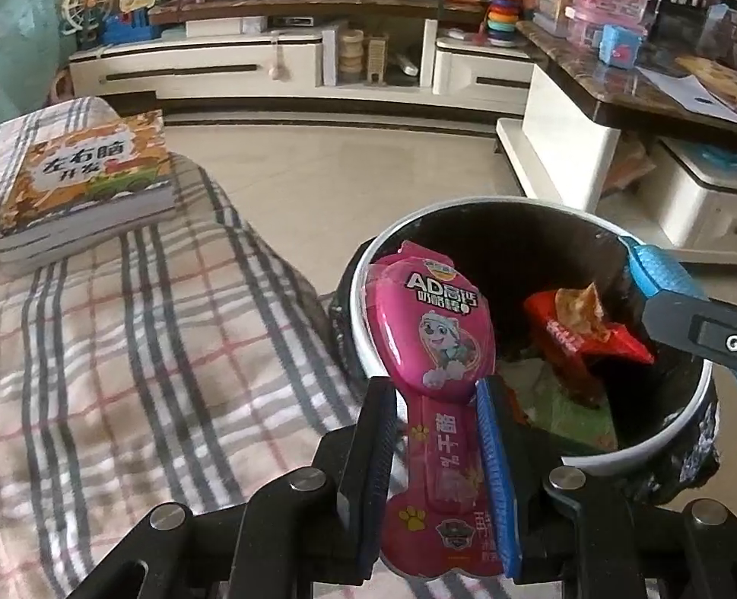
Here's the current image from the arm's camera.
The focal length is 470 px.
- whether the plaid-covered table @ (x=48, y=397) is farther from the viewer than the round trash bin @ (x=671, y=426)
True or false?
- True.
- whether the red wrapper @ (x=573, y=336) is farther from the viewer than the pink snack wrapper @ (x=433, y=327)
True or false?
- True.
- whether the cluttered coffee table @ (x=694, y=106) is farther from the viewer than the point at (x=303, y=140)
True or false?
- False.
- whether the point at (x=124, y=215) is farther from the viewer than the point at (x=180, y=372)
True or false?
- True.
- whether the point at (x=680, y=175) is farther from the viewer than the point at (x=140, y=360)
True or false?
- True.
- whether the point at (x=298, y=177) is farther from the viewer than the point at (x=401, y=77)
True or false?
- False.
